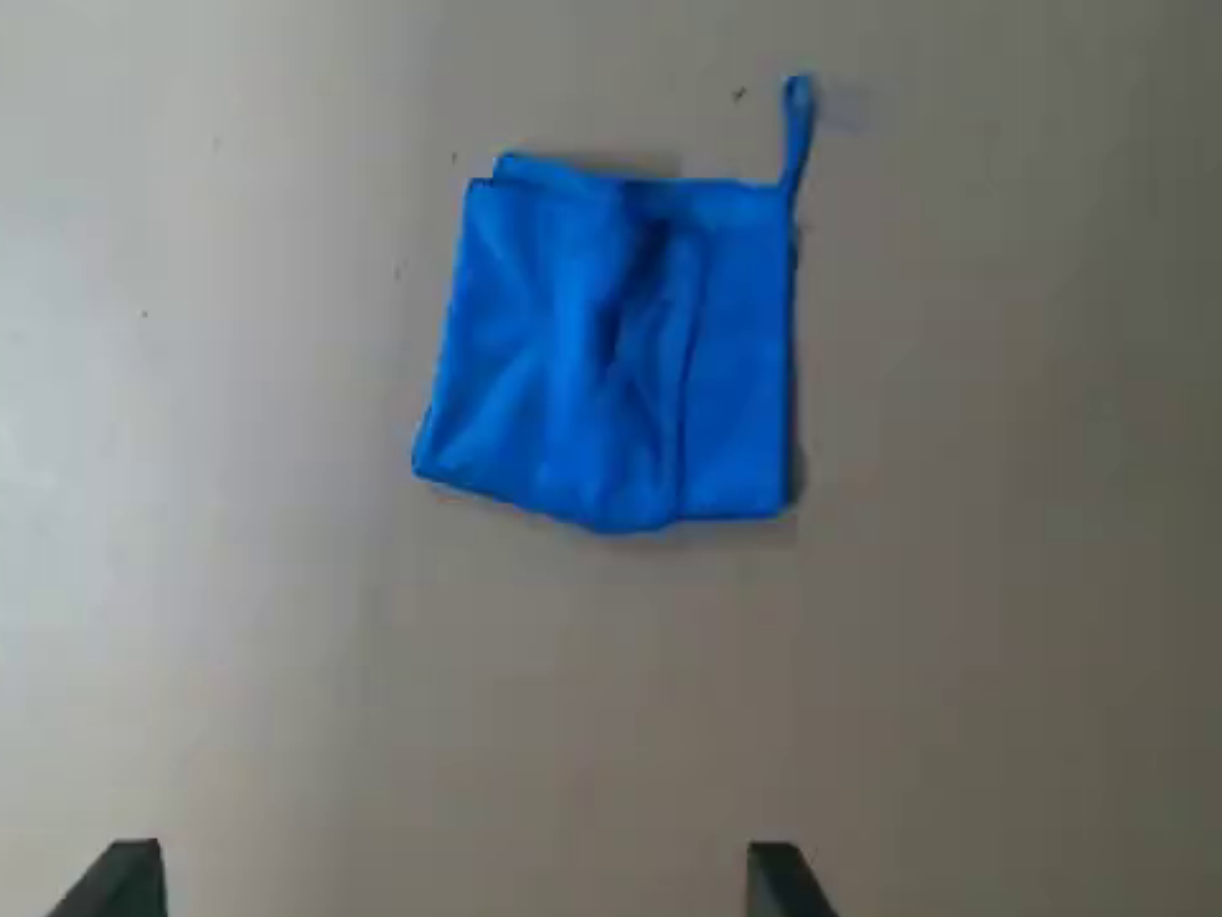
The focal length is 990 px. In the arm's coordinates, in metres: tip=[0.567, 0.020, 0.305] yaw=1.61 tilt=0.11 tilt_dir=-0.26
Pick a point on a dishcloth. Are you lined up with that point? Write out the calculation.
Dishcloth: pixel (616, 339)
Going straight down, the gripper lands at: (520, 486)
Error right in the image ≈ 0.042 m
Error up in the image ≈ 0.065 m
Image right, in the arm's axes = (cos(yaw), sin(yaw)) = (cos(1.61), sin(1.61)) = (-0.039, 0.999)
Image up, in the arm's axes = (-sin(yaw), cos(yaw)) = (-0.999, -0.039)
Move = error right · image right + error up · image up = 0.042 · (-0.039, 0.999) + 0.065 · (-0.999, -0.039) = (-0.067, 0.039) m
Goal = tip + move = (0.567, 0.020) + (-0.067, 0.039) = (0.500, 0.059) m
Length of the move = √((-0.067)² + 0.039²) = 0.078 m
Lined up (within 0.02 m)? 0.078 ≥ 0.02, so no
